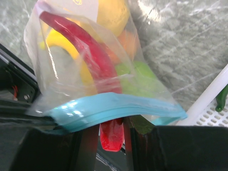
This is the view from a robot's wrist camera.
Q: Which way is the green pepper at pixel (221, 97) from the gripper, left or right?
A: Compared with the jaws, the green pepper at pixel (221, 97) is off to the right.
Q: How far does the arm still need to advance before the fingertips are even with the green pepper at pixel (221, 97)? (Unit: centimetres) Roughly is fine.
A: For the fingertips to be even with the green pepper at pixel (221, 97), the arm must advance 5 cm.
